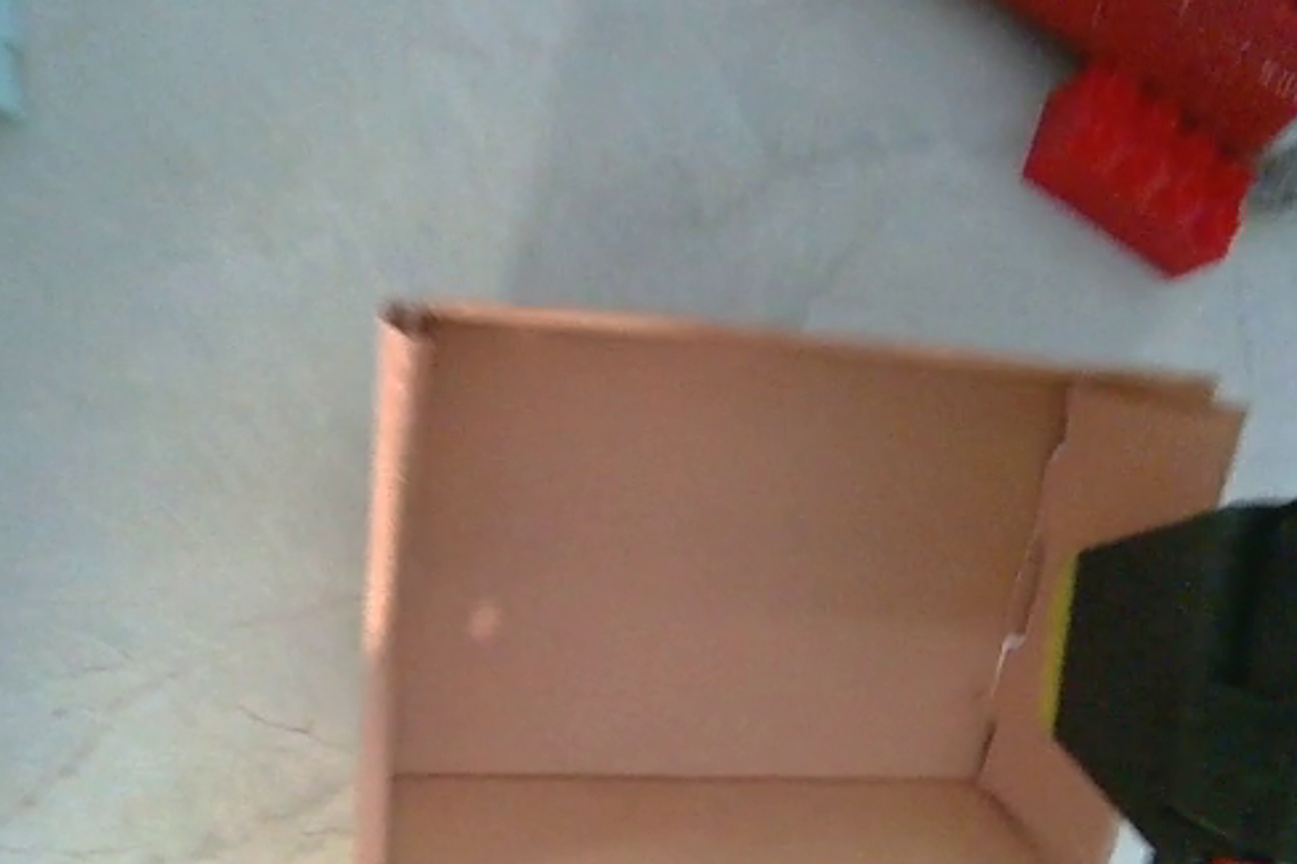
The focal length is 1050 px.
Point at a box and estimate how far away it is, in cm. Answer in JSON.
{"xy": [713, 588], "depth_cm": 22.7}
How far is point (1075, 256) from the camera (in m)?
0.313
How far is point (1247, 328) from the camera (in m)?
0.336
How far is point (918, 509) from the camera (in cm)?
22.9
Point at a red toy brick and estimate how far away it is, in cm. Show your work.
Pixel: (1114, 150)
Edges: (1047, 106), (1233, 234)
Apparent size = sqrt((1233 - 1047)^2 + (234 - 106)^2) = 226 px
Real size: about 6.6 cm
Depth = focal length * real size / apparent size = 1050 * 6.6 / 226 = 30.7 cm
